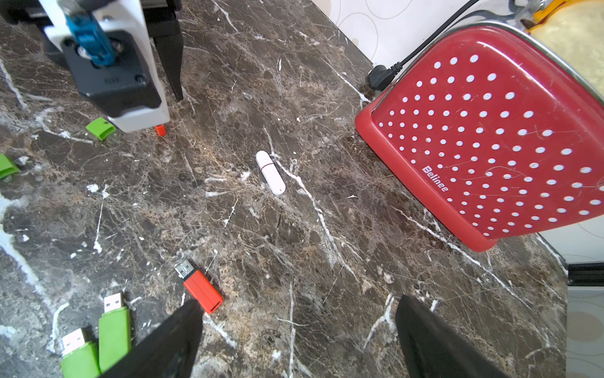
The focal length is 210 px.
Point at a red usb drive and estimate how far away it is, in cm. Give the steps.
Pixel: (202, 292)
Endpoints: (180, 263), (217, 308)
Size in pixels = √((217 - 180)² + (308 - 263)²) = 58 px
Actual size ≈ 5.4 cm
Distance from the camera = focal length × actual size / size in pixels = 210 × 5.4 / 58 = 19.6 cm
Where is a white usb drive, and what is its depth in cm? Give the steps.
Pixel: (271, 177)
Endpoints: (259, 151), (281, 194)
Size in pixels = √((281 - 259)² + (194 - 151)²) = 48 px
Actual size ≈ 6.1 cm
Distance from the camera = focal length × actual size / size in pixels = 210 × 6.1 / 48 = 26.7 cm
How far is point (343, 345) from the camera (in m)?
0.23
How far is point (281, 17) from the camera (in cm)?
40.0
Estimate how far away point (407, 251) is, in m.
0.30
